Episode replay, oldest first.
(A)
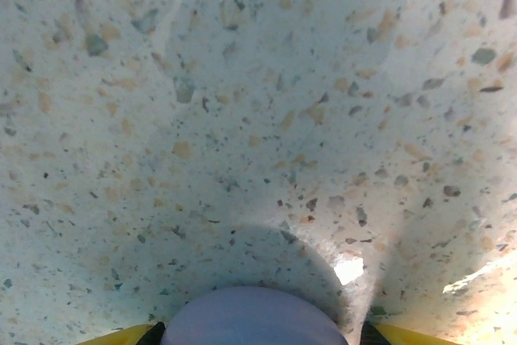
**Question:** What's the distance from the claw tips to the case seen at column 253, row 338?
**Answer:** around 2.0cm

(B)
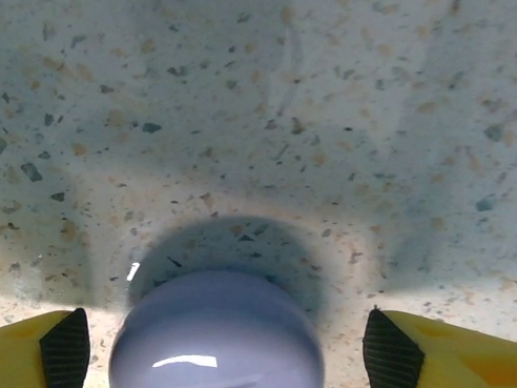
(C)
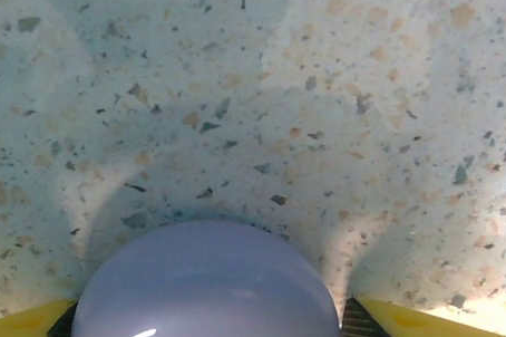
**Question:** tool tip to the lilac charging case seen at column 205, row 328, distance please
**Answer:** around 2.1cm

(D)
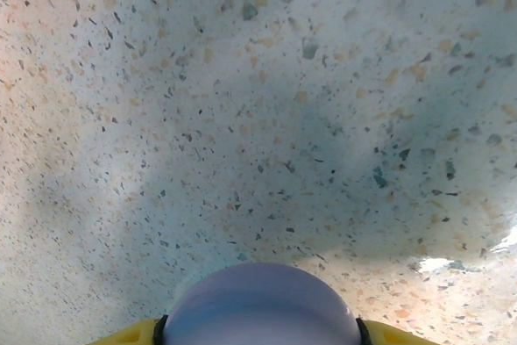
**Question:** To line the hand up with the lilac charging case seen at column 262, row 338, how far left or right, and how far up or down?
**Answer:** left 0.1cm, then up 1.9cm

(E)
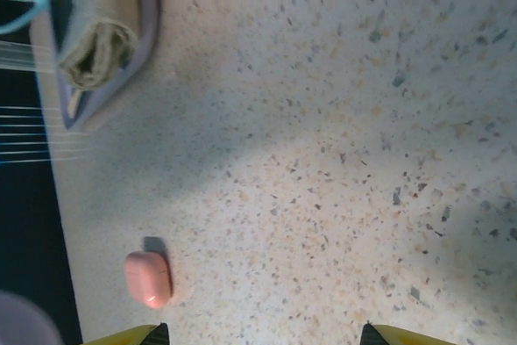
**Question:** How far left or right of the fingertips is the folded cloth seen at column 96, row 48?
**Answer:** left 10.2cm

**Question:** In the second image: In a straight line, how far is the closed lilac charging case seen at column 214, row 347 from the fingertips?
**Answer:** around 1.2cm

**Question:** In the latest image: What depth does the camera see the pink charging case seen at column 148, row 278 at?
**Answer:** around 26.2cm

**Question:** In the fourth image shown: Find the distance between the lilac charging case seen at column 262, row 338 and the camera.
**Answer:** around 6.9cm

